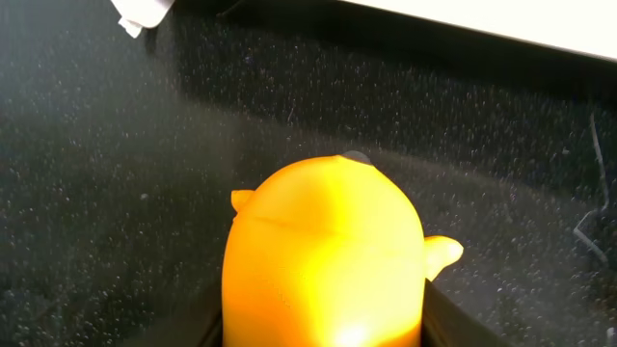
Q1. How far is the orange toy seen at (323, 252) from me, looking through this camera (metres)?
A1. 0.066 metres.

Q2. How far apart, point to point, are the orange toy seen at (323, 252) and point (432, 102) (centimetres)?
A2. 22.5 centimetres.

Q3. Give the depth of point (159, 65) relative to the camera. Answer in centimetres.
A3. 27.0 centimetres.

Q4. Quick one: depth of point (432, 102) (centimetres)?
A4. 25.3 centimetres.

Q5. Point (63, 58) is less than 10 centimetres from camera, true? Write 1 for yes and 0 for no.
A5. 0

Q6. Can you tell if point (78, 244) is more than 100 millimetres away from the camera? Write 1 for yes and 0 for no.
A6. 1

